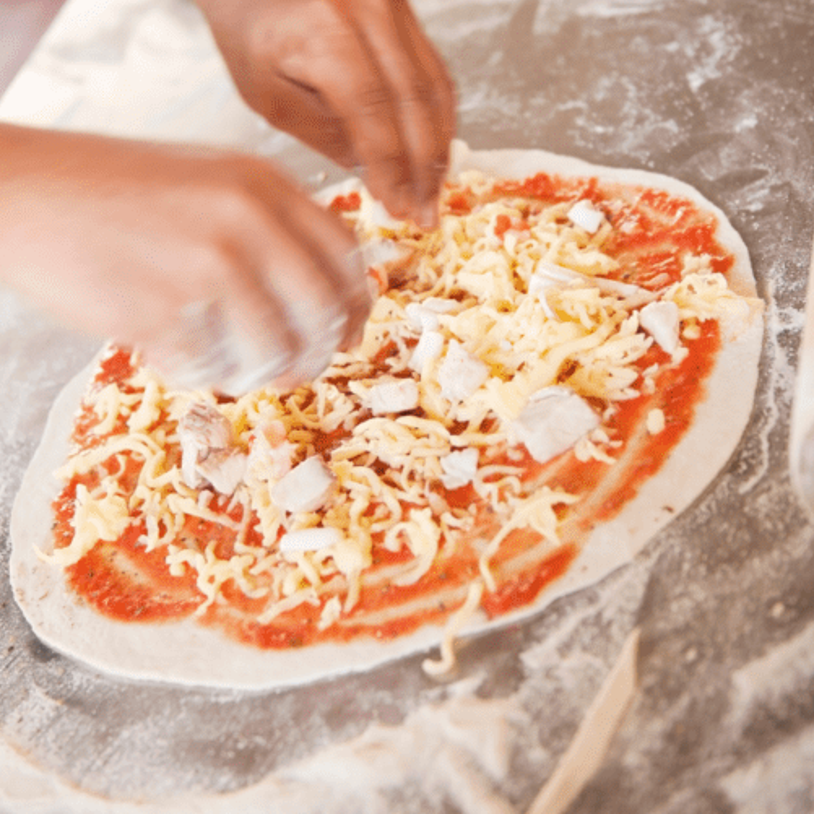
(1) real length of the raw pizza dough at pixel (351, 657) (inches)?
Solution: 11.5 inches
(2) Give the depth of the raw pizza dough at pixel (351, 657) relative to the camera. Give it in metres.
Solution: 0.457 metres
